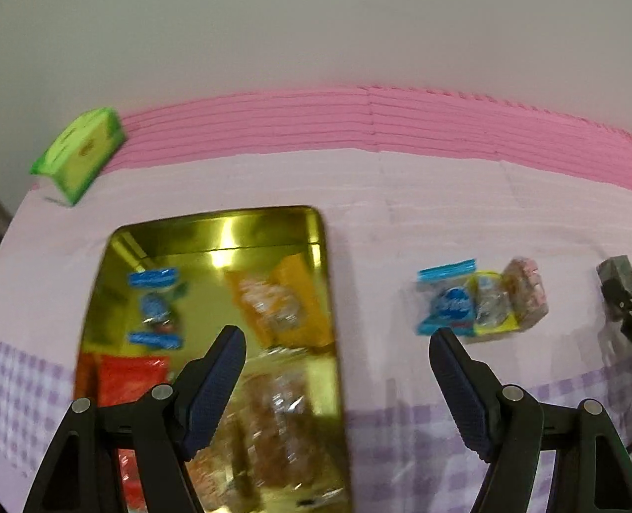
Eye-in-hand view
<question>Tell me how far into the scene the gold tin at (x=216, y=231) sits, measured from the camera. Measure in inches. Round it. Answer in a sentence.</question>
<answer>From the viewpoint of this photo, the gold tin at (x=216, y=231) is 9 in away.</answer>
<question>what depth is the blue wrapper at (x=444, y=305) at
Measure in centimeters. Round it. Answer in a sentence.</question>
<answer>The range from the camera to the blue wrapper at (x=444, y=305) is 19 cm.</answer>
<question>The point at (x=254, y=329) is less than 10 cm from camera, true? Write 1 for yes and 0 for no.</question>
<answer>0</answer>
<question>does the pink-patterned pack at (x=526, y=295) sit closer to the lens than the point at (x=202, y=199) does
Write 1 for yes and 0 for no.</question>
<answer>1</answer>
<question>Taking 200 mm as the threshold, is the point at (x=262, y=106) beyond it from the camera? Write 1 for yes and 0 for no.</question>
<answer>1</answer>
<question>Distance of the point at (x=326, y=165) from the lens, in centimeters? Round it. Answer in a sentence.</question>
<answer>The z-distance from the camera to the point at (x=326, y=165) is 29 cm.</answer>
